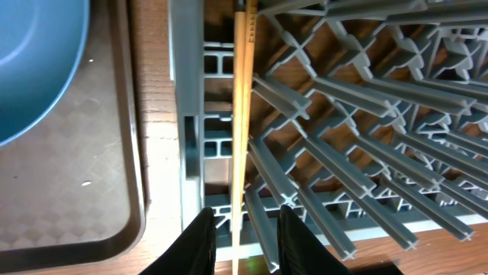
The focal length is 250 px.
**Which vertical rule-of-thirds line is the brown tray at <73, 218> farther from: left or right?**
right

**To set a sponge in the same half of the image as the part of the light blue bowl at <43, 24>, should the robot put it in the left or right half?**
left

